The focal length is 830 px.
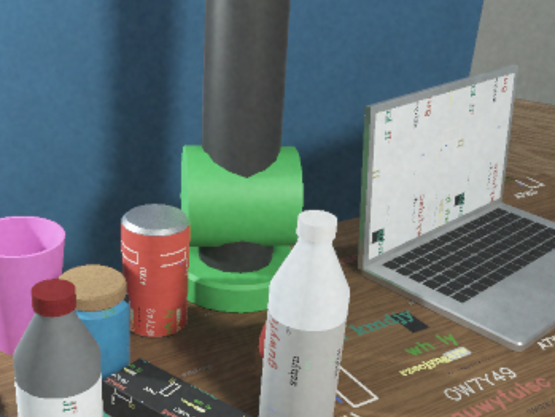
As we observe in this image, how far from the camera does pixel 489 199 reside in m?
1.152

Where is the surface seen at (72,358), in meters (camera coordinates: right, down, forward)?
(-0.142, 0.104, 0.563)

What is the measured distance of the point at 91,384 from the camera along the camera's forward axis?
0.579 m

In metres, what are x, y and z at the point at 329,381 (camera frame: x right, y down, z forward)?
(0.043, 0.141, 0.671)

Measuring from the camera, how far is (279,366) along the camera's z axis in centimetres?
66.2

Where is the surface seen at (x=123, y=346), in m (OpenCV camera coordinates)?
(-0.138, 0.123, 0.732)

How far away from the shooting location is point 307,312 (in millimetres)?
633

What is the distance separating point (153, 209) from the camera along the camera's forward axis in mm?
815

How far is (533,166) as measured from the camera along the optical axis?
2.056 m

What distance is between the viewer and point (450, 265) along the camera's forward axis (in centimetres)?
99.4

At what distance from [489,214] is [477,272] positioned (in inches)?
6.98

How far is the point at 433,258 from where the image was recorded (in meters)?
1.005

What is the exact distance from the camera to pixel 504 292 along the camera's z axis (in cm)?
94.6
